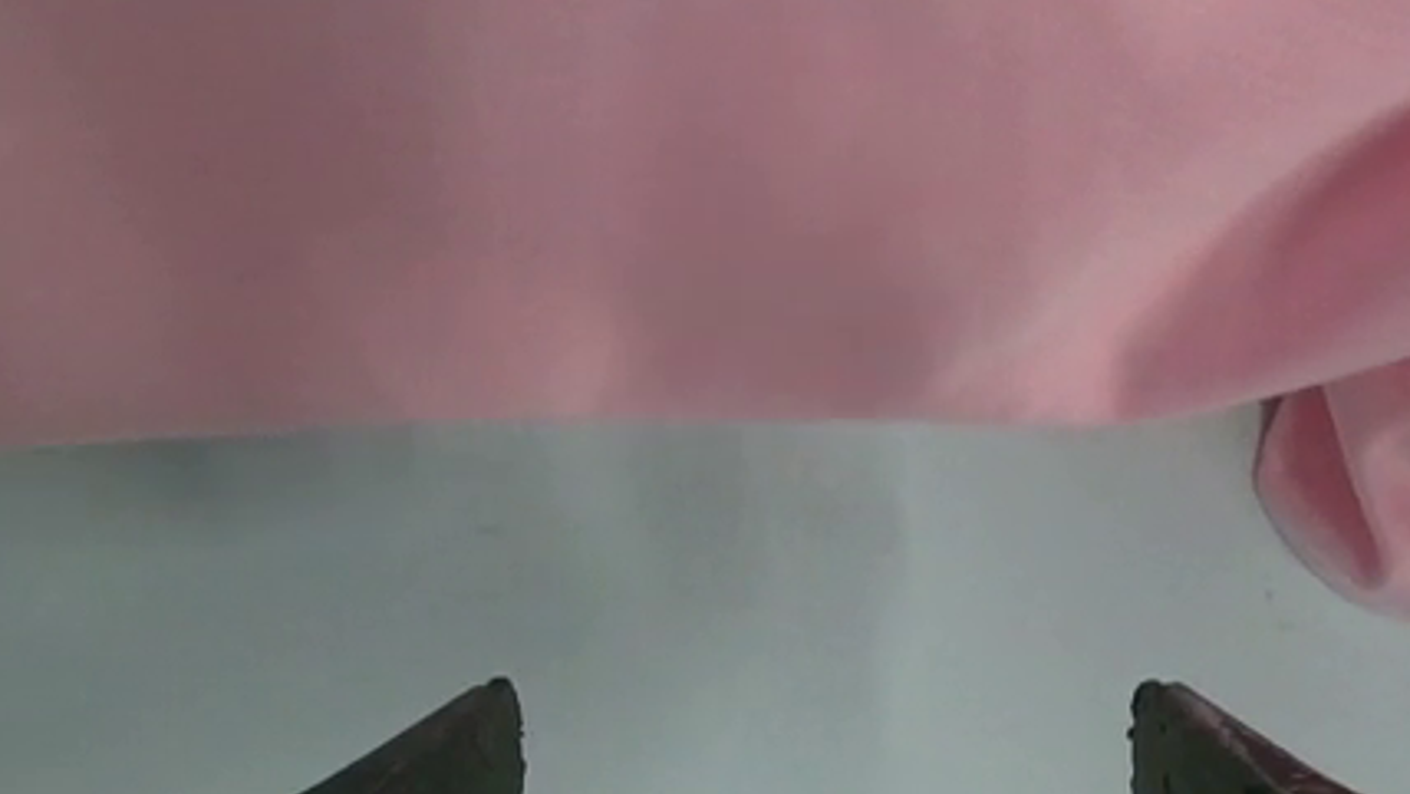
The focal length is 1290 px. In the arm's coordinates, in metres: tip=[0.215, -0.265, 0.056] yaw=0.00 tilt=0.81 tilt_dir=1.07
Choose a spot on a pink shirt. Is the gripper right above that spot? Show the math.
Pink shirt: at (219, 97)
Going straight down, the gripper lands at: (677, 626)
Gap right in the image ~ -0.056 m
Gap up in the image ~ 0.071 m
Image right, in the arm's axes = (cos(yaw), sin(yaw)) = (cos(0.00), sin(0.00)) = (1.000, 0.000)
Image up, in the arm's axes = (-sin(yaw), cos(yaw)) = (0.000, 1.000)
Move = gap right * image right + gap up * image up = -0.056 * (1.000, 0.000) + 0.071 * (0.000, 1.000) = (-0.056, 0.071) m
Goal = tip + move = (0.215, -0.265) + (-0.056, 0.071) = (0.159, -0.194) m
Distance to move = sqrt((-0.056)**2 + 0.071**2) = 0.090 m
Lined up (within 0.02 m)? 0.090 >= 0.02, so no
